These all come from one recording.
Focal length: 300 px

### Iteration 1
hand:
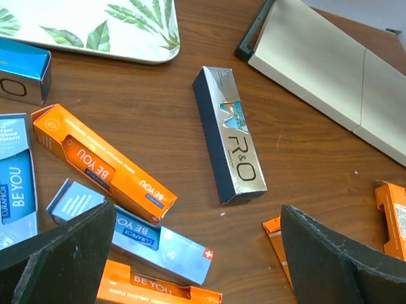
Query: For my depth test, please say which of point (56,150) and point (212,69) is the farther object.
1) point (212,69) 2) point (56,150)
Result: 1
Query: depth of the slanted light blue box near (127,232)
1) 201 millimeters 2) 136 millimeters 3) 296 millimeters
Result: 3
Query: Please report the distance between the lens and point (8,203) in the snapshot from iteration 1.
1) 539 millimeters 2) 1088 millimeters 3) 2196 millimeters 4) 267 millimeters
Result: 4

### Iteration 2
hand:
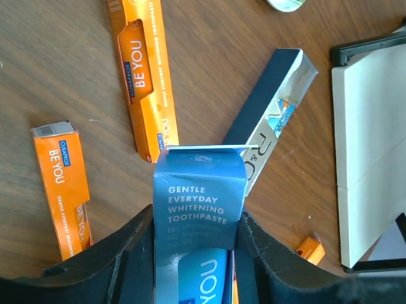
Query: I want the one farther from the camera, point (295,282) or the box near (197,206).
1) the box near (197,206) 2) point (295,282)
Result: 1
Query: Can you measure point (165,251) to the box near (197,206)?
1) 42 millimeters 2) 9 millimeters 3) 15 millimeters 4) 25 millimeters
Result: 4
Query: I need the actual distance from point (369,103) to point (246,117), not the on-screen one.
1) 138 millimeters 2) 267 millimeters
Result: 2
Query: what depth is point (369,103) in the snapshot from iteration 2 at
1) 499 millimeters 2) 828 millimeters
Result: 1
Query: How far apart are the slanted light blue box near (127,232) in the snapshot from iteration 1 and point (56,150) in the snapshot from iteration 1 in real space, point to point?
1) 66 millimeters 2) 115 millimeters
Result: 2

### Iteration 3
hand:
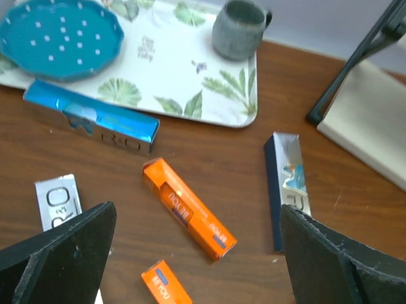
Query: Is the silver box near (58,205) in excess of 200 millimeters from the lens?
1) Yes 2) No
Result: 1
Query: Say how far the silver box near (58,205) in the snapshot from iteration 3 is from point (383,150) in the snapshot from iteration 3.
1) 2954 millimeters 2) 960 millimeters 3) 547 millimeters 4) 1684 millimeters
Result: 3
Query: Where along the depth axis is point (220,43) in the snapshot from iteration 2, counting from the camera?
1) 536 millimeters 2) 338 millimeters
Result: 2

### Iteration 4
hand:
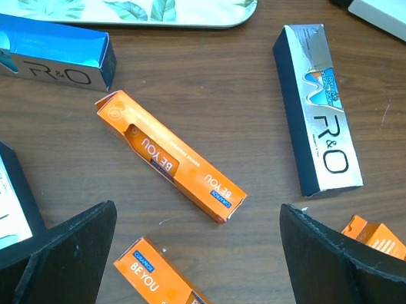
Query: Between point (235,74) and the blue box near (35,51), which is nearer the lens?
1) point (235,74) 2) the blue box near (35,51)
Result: 2

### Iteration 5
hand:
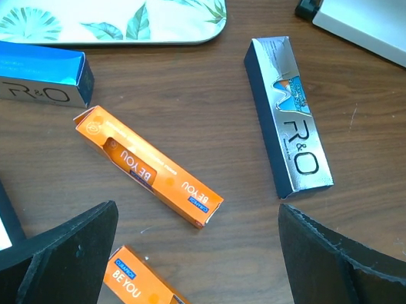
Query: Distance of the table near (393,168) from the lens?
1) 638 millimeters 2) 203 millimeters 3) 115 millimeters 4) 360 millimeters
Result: 4
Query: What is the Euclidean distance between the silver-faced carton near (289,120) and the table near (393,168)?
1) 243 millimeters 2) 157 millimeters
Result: 2
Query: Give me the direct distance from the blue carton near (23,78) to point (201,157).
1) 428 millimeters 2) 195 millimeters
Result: 2
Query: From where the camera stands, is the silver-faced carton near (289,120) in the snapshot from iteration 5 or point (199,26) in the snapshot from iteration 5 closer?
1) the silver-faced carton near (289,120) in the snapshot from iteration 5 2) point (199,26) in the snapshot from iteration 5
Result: 1
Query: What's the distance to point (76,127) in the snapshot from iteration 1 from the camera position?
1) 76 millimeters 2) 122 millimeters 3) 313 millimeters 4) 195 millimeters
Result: 3
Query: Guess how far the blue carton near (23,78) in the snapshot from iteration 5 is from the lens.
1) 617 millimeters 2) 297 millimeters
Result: 2
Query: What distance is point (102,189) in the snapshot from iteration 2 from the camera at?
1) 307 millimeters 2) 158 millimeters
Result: 1
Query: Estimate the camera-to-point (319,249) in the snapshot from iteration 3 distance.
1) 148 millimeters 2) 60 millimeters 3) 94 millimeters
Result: 3
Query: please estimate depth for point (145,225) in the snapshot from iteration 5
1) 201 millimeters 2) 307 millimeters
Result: 2
